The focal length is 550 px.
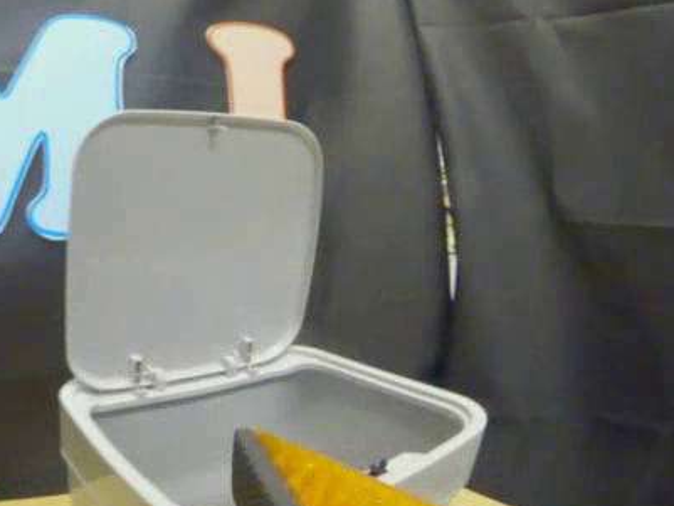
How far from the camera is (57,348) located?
58.2 centimetres

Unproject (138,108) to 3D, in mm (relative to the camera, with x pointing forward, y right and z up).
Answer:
(701, -273, 236)

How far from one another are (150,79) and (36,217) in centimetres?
29.4

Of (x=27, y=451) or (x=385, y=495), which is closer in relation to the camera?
(x=385, y=495)

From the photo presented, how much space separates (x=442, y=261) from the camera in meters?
1.152

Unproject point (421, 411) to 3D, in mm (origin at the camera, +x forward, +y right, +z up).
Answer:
(339, 63, -113)

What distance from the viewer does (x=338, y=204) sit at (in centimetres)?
96.3

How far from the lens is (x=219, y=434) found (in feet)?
1.282

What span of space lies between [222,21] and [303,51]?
0.607 ft

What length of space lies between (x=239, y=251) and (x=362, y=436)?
0.181m

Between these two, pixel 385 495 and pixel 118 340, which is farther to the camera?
pixel 118 340

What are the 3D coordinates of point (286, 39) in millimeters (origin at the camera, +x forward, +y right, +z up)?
(905, -65, 429)

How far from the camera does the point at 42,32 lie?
1.862ft

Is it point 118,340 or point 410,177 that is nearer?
point 118,340

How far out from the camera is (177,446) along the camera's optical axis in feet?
1.199

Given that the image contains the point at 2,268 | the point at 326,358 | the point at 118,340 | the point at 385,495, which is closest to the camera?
the point at 385,495

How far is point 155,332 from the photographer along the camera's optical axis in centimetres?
35.4

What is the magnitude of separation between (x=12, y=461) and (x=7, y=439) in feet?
0.126

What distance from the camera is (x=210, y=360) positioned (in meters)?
0.389

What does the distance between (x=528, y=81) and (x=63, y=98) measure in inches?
35.05

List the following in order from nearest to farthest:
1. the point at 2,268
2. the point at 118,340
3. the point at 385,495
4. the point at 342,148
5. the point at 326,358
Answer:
1. the point at 385,495
2. the point at 118,340
3. the point at 326,358
4. the point at 2,268
5. the point at 342,148

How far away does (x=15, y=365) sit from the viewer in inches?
21.52

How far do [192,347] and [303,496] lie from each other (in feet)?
0.910
